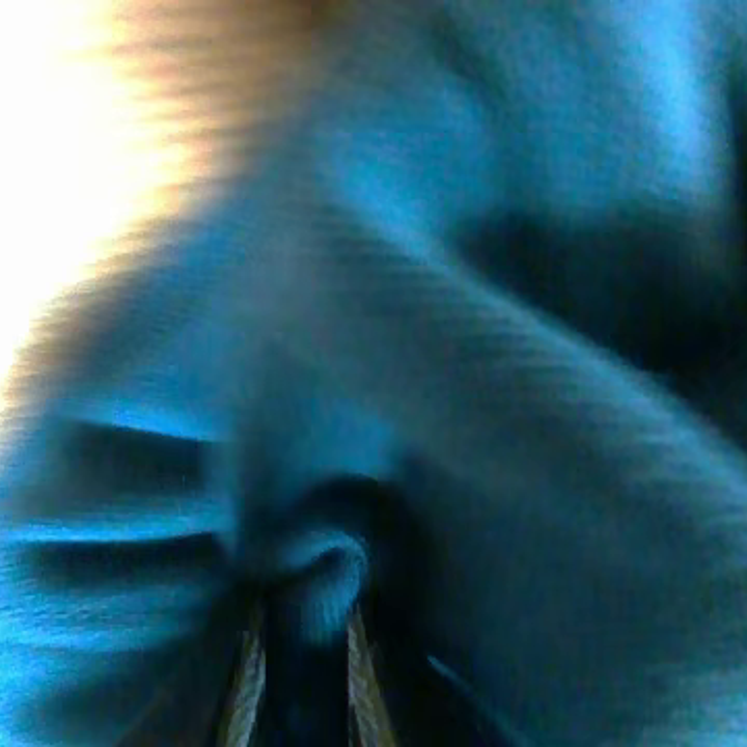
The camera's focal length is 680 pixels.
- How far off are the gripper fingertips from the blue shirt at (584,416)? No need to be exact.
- The blue shirt at (584,416) is 47 millimetres away.
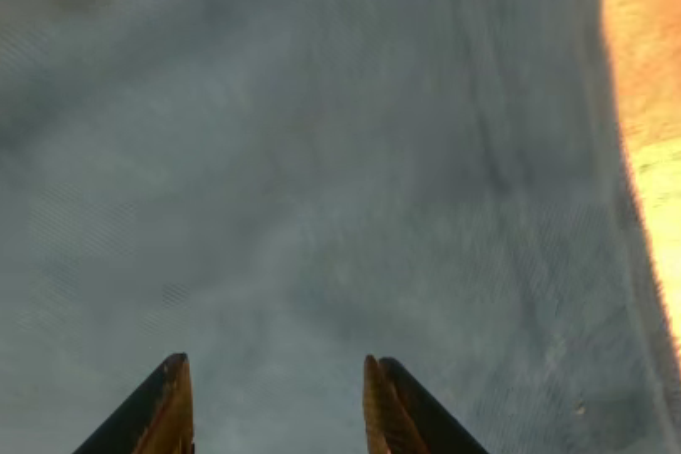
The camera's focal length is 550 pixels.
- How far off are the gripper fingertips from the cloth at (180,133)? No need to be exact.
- The cloth at (180,133) is 59 millimetres away.
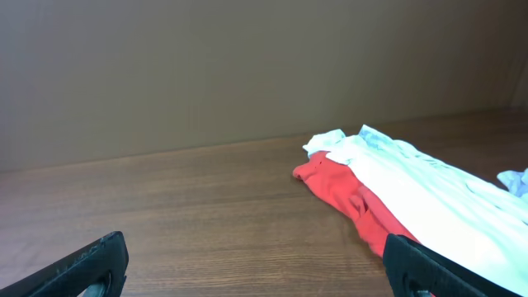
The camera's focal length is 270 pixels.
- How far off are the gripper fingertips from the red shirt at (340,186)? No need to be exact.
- The red shirt at (340,186) is 325 millimetres away.
